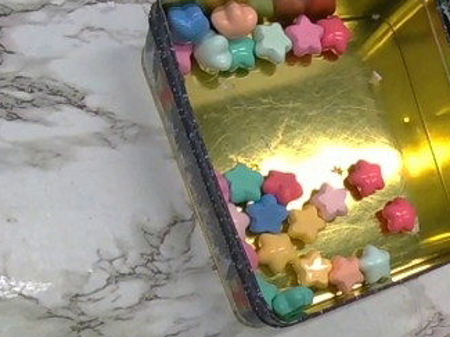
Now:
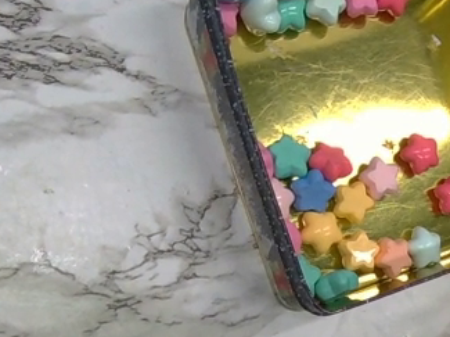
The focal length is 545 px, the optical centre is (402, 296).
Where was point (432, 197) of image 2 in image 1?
[380, 218]
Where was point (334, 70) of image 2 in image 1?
[283, 103]
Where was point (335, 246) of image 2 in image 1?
[290, 264]
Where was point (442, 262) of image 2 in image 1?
[392, 278]
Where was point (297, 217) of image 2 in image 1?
[253, 239]
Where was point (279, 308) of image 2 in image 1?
[238, 326]
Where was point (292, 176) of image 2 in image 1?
[247, 201]
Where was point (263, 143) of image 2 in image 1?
[219, 171]
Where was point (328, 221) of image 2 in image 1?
[283, 241]
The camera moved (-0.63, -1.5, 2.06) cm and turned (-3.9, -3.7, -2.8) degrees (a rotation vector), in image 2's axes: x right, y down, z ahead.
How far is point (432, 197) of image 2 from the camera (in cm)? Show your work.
Match in image 1: (380, 218)
Lens distortion: small
Corrected for the turn = (380, 218) rotated by (3.9, 3.7, 2.8) degrees = (420, 180)
Shift in y = 180 - 197 = -17 px
Pixels from centre = 180 - 296 = -116 px
Depth = (focal length * move down - pixels from centre * move ahead) / shift = (545 * (-1.5) - (-116) * 2.06) / (-17) = (-817.5 - (-238.96)) / (-17) = -578.54 / (-17) = 34.0 cm
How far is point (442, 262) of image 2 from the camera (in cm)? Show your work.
Match in image 1: (392, 278)
Lens distortion: small
Corrected for the turn = (392, 278) rotated by (3.9, 3.7, 2.8) degrees = (429, 241)
Shift in y = 241 - 262 = -21 px
Pixels from centre = 241 - 296 = -55 px
Depth = (focal length * move down - pixels from centre * move ahead) / shift = (545 * (-1.5) - (-55) * 2.06) / (-21) = (-817.5 - (-113.3)) / (-21) = -704.2 / (-21) = 33.5 cm
